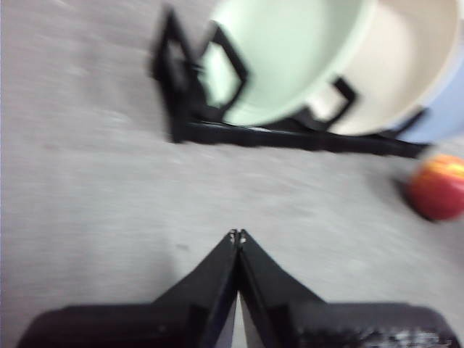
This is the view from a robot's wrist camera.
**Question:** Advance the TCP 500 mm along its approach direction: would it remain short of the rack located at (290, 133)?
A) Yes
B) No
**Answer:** B

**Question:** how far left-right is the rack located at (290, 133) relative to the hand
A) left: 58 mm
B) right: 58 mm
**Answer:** B

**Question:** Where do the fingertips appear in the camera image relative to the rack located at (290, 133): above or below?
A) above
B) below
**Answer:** B

